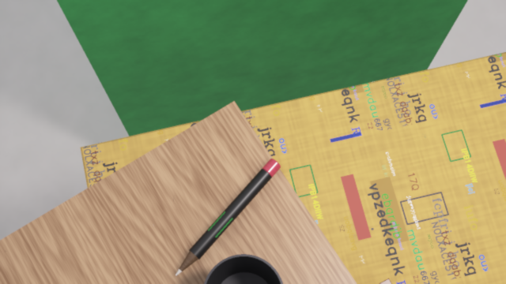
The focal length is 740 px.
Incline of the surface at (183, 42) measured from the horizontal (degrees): 90 deg
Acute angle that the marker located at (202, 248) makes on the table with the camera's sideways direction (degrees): 49 deg
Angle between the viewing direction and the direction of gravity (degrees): 17 deg
